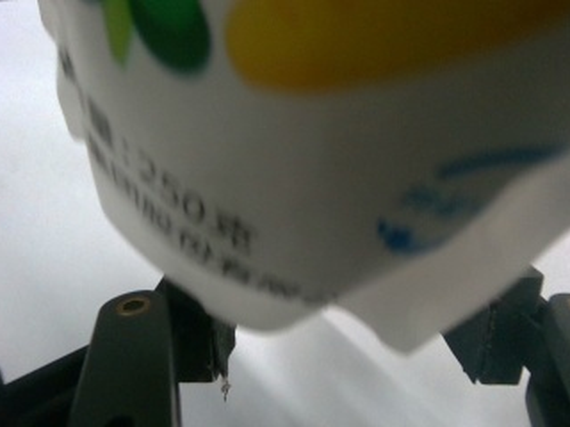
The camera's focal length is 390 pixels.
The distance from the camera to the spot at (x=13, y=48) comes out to 9 inches.
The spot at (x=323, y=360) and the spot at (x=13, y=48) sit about 10 inches from each other.
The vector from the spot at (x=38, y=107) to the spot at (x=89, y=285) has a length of 5 inches.
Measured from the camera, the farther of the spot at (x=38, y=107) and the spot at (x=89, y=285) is the spot at (x=38, y=107).
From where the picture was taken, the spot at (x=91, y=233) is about 6 inches away.
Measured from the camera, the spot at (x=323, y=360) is 5 inches away.
